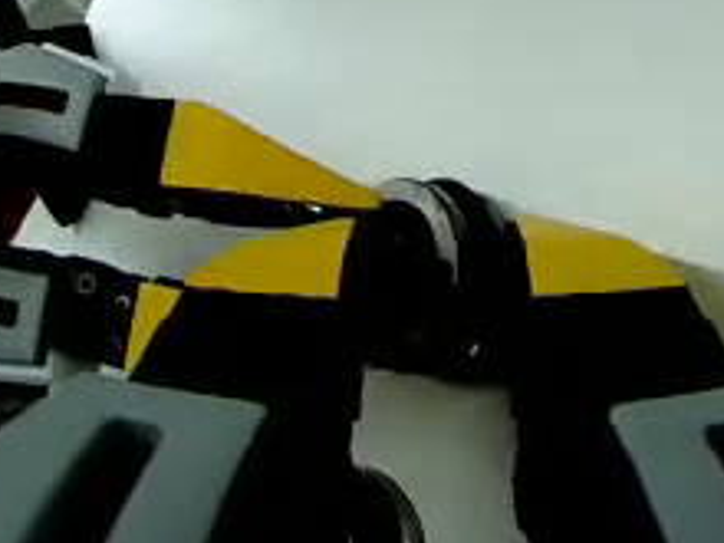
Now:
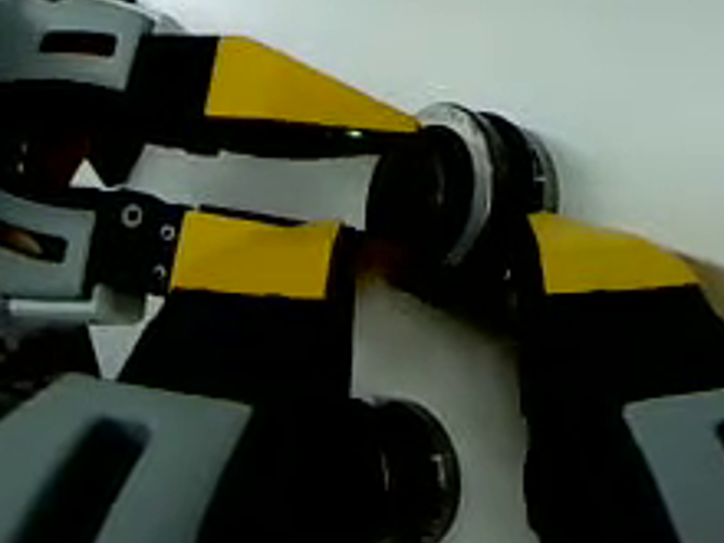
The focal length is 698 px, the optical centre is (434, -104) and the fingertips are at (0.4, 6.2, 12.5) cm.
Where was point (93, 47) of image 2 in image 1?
[44, 102]
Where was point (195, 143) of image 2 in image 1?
[150, 206]
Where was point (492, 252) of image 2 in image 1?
[445, 330]
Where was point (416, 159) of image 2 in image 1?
[384, 226]
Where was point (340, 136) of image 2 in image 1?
[300, 210]
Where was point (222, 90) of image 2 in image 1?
[177, 158]
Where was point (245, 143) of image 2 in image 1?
[201, 209]
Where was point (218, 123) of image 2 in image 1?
[173, 192]
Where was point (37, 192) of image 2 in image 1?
out of view
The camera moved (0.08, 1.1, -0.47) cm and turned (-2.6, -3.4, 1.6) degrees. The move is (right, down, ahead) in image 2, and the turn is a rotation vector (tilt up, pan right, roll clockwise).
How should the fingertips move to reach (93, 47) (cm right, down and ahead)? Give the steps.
In image 1: (44, 102)
Lens distortion: too large to triangulate
Estimated depth ≈ 15.6 cm
Right of the camera ≈ -8.5 cm
Down from the camera ≈ 3.7 cm
From the fingertips = (right, down, depth) - fingertips = (-8.5, 3.7, 15.6) - (0.4, 6.2, 12.5) = (-8.9, -2.5, 3.1) cm
Between the fingers? no
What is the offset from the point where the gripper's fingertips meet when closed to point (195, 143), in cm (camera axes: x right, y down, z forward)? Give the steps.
In image 1: (150, 206)
Lens distortion: too large to triangulate
Estimated depth ≈ 14.8 cm
Right of the camera ≈ -5.5 cm
Down from the camera ≈ 5.7 cm
From the fingertips = (right, down, depth) - fingertips = (-5.5, 5.7, 14.8) - (0.4, 6.2, 12.5) = (-5.9, -0.5, 2.3) cm
Between the fingers? no
